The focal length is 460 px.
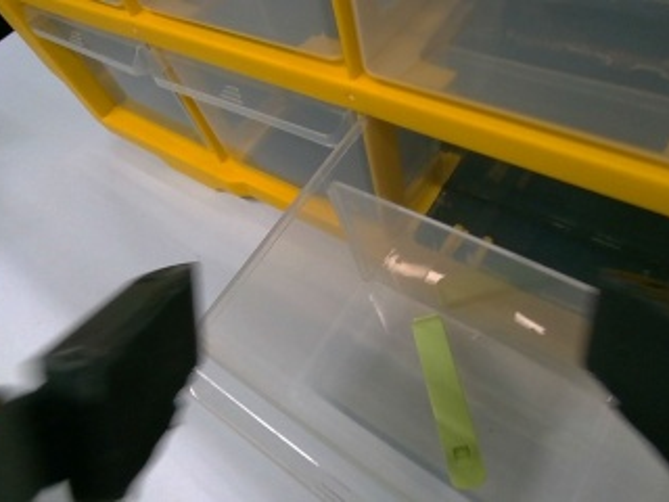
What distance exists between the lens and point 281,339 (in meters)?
0.24

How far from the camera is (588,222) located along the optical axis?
20.6cm

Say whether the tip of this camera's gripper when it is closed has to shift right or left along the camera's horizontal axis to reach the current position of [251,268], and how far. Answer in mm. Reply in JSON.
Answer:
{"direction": "left", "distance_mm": 37}

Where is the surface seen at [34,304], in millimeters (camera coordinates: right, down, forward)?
(-189, 34, 290)

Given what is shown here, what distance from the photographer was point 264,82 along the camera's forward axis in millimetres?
176

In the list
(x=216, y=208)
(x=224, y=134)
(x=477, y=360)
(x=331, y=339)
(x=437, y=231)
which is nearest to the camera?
(x=437, y=231)

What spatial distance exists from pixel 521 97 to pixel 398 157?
0.255 ft

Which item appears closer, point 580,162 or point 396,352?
point 580,162

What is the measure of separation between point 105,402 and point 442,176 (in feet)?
0.68

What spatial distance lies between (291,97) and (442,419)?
135 mm

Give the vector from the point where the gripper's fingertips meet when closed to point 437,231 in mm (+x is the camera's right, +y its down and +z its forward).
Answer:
(20, -13, 27)

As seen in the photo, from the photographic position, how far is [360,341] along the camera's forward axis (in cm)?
22.6

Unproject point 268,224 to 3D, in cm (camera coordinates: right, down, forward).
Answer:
(-4.0, -1.6, 27.8)

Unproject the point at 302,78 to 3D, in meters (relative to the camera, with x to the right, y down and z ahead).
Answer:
(-0.011, -0.061, 0.161)

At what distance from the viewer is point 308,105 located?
0.556ft

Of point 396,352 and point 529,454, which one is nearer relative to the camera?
point 529,454

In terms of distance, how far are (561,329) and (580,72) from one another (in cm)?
8.5

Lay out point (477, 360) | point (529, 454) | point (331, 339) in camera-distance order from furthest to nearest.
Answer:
point (331, 339), point (477, 360), point (529, 454)

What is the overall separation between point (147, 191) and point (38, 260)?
8.4cm

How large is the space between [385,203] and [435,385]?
0.08 m

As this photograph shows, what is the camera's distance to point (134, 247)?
294mm

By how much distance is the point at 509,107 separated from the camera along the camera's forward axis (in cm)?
12.2

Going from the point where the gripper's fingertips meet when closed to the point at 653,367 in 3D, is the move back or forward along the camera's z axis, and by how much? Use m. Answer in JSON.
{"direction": "back", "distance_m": 0.039}

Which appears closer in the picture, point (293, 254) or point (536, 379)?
point (293, 254)

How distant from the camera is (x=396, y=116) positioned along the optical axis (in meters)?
0.15

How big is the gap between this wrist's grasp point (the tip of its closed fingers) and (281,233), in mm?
47

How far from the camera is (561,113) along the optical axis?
0.11 metres
